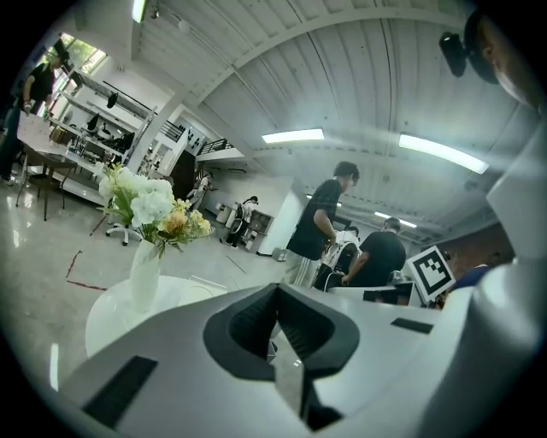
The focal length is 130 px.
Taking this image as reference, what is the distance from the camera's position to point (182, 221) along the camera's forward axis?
0.835 feet

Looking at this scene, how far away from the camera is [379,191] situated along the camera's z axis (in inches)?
104.35

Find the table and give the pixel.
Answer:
(112, 311)

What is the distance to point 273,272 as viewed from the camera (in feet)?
9.749

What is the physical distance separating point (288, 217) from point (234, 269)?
255.6cm

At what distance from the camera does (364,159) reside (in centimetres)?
203.8

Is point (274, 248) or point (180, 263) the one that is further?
point (274, 248)

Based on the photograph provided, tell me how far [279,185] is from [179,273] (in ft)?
11.951

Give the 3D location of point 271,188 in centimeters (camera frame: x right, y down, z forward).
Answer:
(-8.6, -105.5, 424.4)

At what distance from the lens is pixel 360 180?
8.911 ft

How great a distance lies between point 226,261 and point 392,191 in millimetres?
4008

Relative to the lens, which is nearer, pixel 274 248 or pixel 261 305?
pixel 261 305

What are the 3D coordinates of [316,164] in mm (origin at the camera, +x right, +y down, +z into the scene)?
(1072, -1390, 2995)

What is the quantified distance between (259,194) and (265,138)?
2284 millimetres

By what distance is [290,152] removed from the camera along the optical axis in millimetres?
2454

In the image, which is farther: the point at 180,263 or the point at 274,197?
the point at 274,197

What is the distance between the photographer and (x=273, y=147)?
308.1 cm

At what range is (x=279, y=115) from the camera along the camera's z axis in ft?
6.486
